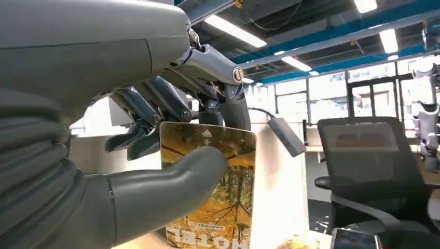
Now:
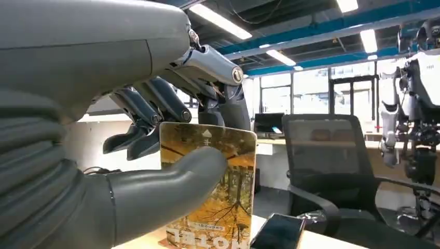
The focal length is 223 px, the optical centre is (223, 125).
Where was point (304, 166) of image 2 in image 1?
[341, 173]
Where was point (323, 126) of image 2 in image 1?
[361, 130]
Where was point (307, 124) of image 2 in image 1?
[343, 128]
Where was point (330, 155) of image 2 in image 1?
[371, 161]
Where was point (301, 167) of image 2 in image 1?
[339, 174]
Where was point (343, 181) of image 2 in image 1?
[388, 189]
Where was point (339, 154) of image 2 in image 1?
[380, 159]
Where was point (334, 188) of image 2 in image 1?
[379, 197]
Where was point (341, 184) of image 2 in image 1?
[387, 192]
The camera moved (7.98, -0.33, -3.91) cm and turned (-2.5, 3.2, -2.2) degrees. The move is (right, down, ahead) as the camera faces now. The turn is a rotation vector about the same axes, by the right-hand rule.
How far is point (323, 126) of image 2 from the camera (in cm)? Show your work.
Same point in image 1: (361, 130)
Lens distortion: small
Corrected for the turn = (361, 130) rotated by (2.5, -3.2, 2.2) degrees = (344, 125)
Disparity in x = 344 - 323 = 21 px
Pixels from centre = 344 - 223 = 121 px
Depth = (focal length * move right - pixels from centre * move ahead) / disparity = (223 * 7.98 - 121 * (-3.91)) / 21 = (1779.54 - (-473.11)) / 21 = 2252.65 / 21 = 107.3 cm
